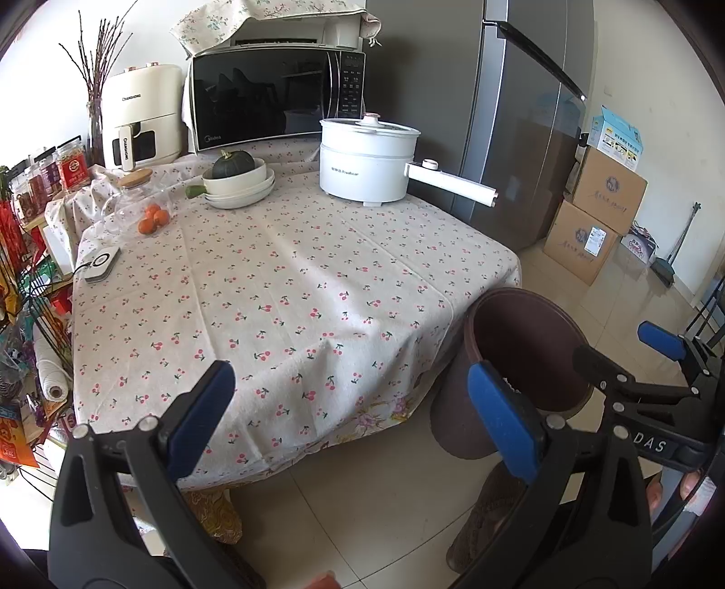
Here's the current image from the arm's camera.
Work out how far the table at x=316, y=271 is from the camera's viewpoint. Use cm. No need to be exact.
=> 40 centimetres.
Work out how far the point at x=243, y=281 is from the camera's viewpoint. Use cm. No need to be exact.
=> 39 centimetres.
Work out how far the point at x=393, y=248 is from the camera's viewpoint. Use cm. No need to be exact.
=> 47 centimetres.
